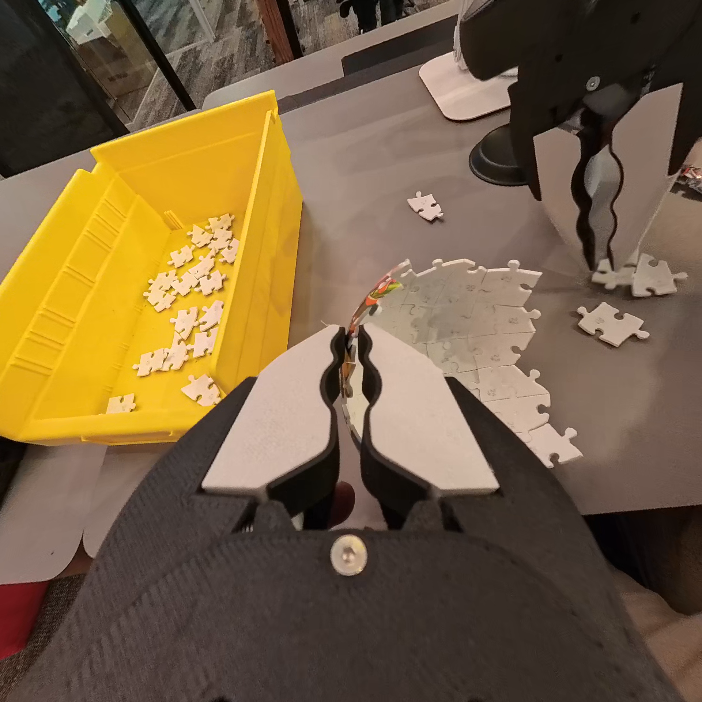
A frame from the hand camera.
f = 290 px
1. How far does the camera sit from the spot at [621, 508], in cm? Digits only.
16.3
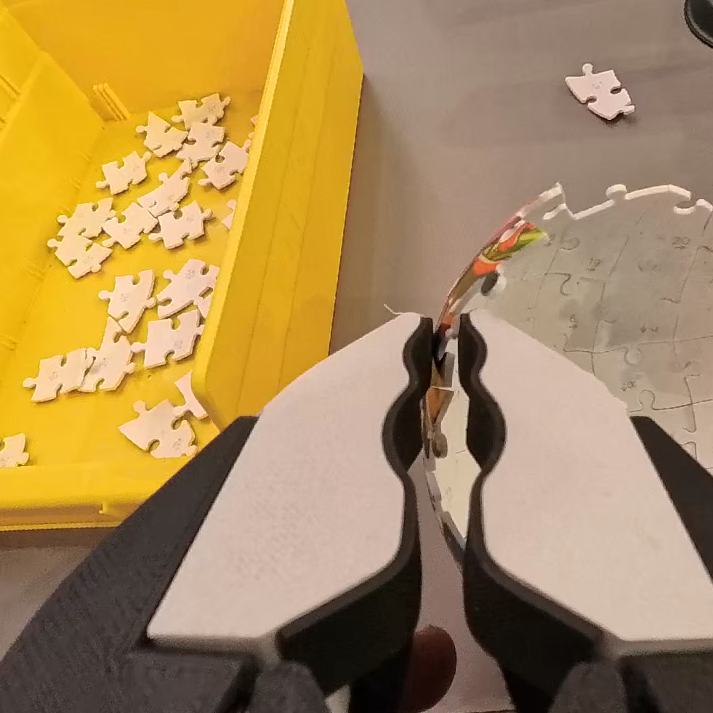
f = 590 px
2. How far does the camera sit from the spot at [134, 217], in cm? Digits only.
36.5
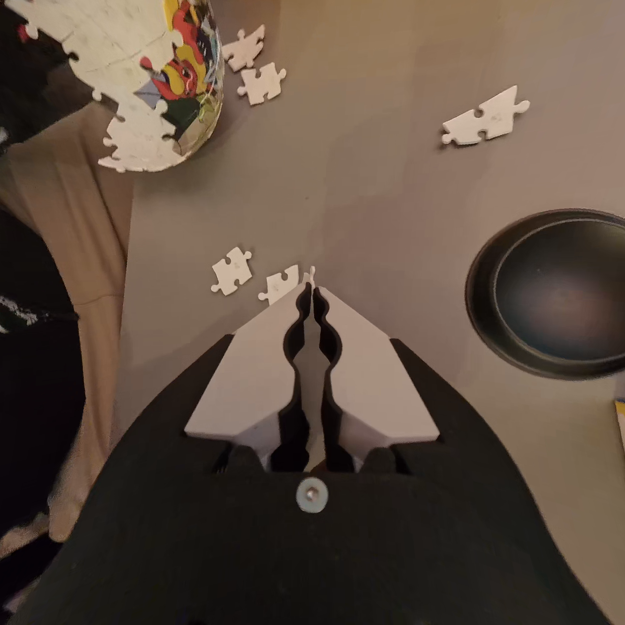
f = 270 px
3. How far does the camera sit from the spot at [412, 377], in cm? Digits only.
8.0
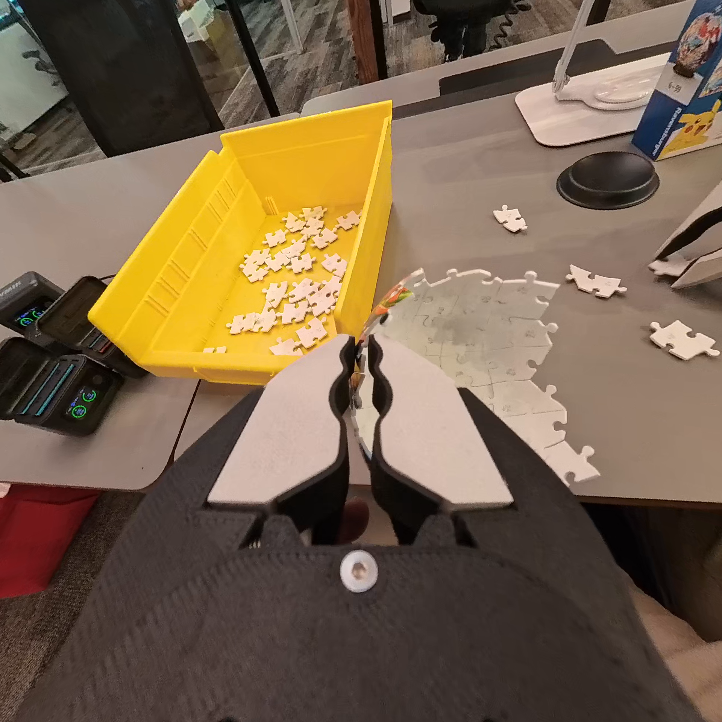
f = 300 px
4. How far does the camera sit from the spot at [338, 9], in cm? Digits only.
361.7
